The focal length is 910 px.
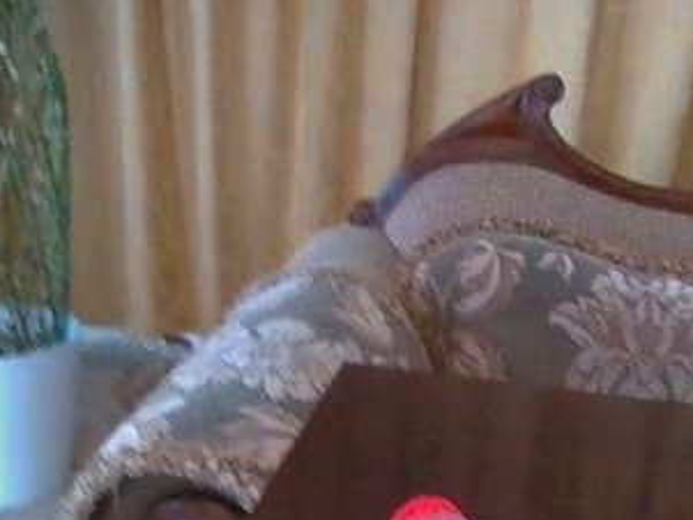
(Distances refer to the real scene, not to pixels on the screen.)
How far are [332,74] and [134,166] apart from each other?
55.7 centimetres

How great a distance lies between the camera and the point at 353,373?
0.580 metres

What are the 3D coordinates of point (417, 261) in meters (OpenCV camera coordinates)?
(0.119, 0.004, 1.511)

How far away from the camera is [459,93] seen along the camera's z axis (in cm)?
222.1

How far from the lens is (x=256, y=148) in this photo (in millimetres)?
2348

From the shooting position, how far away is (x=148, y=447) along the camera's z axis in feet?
2.917

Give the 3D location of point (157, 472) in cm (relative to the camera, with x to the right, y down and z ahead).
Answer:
(-18.3, 20.7, 87.8)

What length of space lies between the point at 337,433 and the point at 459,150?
124.5 cm

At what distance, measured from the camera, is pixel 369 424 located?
513 millimetres

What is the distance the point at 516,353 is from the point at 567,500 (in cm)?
100.2

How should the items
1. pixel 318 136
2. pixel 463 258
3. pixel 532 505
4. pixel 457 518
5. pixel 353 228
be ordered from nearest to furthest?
1. pixel 457 518
2. pixel 532 505
3. pixel 463 258
4. pixel 353 228
5. pixel 318 136

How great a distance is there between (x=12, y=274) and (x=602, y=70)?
1375 millimetres

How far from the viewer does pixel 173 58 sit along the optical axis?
2.317 meters

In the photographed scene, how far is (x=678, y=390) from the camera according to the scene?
138.4 centimetres

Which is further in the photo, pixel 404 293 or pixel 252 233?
pixel 252 233

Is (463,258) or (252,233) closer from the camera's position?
(463,258)

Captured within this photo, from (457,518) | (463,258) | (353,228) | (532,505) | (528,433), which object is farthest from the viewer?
(353,228)

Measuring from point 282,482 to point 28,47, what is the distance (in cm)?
146.6

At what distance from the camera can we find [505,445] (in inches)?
19.40

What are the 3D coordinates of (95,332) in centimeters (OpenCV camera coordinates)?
(-69.9, 20.8, 258.3)

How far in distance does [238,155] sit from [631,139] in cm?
96.5

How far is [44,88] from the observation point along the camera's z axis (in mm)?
1767

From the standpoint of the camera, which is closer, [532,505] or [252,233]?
[532,505]
